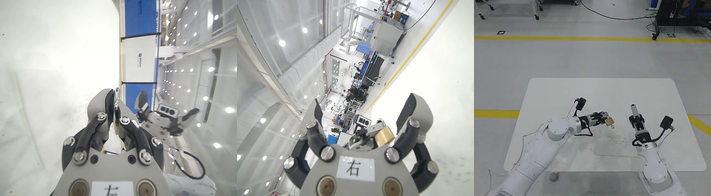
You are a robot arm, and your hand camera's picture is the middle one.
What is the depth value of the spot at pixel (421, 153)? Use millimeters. Around 80 millimeters.
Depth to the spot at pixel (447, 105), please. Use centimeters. Maybe 22.1 centimeters.
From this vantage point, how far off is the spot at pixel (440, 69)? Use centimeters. Maybe 27.2 centimeters.
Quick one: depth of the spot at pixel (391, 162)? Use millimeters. Roughly 62 millimeters.
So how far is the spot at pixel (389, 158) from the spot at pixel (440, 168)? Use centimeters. Best guess: 24.8 centimeters.
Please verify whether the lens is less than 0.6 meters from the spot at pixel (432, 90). Yep
